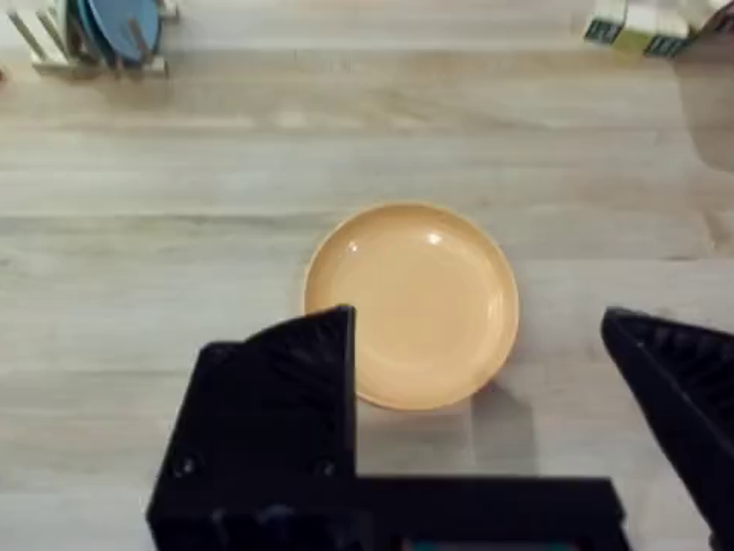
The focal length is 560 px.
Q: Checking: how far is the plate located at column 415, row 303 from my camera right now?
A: I'd say 47.3 cm.
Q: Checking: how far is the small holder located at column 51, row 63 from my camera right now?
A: I'd say 52.7 cm.
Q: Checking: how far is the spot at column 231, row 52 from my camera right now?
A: I'd say 55.8 cm.
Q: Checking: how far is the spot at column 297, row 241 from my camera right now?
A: I'd say 49.2 cm.
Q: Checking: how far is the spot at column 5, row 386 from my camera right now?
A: I'd say 44.0 cm.
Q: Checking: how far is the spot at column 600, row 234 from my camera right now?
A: I'd say 50.5 cm.
